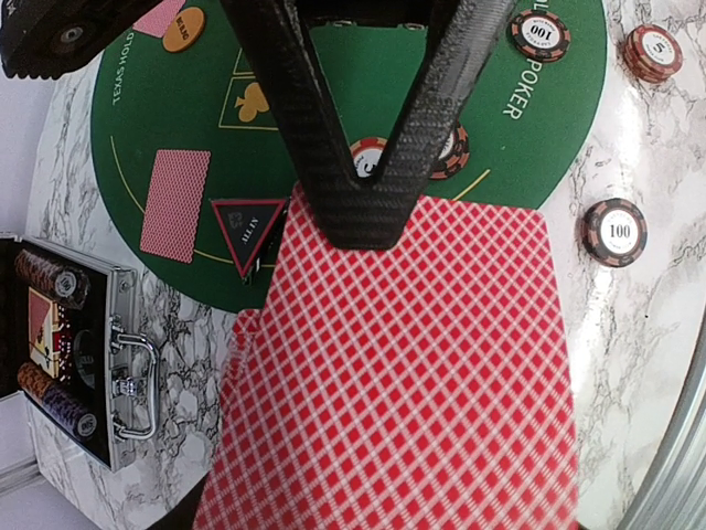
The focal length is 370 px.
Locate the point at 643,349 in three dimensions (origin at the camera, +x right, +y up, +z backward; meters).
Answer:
(0.183, -0.049, -0.188)

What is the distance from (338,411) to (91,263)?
1.027 feet

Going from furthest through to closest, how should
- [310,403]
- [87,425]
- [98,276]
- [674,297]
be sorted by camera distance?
[87,425], [98,276], [674,297], [310,403]

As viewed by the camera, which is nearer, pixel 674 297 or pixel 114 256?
pixel 674 297

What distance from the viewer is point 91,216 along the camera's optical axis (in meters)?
0.309

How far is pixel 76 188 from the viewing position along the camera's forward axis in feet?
1.039

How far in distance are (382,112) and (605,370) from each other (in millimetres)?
220

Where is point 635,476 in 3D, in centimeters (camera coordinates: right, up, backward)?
(19.8, -14.6, -18.8)

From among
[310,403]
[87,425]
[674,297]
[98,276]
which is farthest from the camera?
[87,425]

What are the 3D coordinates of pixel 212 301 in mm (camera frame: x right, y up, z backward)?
(-111, -22, -265)

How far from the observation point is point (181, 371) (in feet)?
0.921

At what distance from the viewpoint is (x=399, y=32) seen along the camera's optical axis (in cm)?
22.0

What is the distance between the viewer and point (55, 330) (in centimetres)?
30.4

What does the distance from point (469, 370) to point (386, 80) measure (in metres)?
0.216

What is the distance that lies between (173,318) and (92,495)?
1.096ft

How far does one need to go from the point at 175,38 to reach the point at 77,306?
273 mm

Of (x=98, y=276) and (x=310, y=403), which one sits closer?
(x=310, y=403)

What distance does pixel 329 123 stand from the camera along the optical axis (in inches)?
2.77

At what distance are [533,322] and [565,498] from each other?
1.33 inches

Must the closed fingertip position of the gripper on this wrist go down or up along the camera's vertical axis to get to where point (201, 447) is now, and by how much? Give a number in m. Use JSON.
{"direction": "down", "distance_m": 0.099}

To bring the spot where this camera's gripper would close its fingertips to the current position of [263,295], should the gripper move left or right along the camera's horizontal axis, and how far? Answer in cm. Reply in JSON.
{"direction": "left", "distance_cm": 6.8}

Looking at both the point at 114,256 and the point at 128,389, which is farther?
the point at 114,256

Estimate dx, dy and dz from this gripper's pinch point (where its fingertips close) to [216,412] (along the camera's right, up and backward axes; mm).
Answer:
(-117, -60, -180)

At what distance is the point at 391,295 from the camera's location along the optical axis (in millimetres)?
75

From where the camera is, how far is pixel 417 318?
2.81 inches

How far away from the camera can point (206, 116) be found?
10.33 inches

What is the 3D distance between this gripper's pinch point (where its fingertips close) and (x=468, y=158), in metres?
0.180
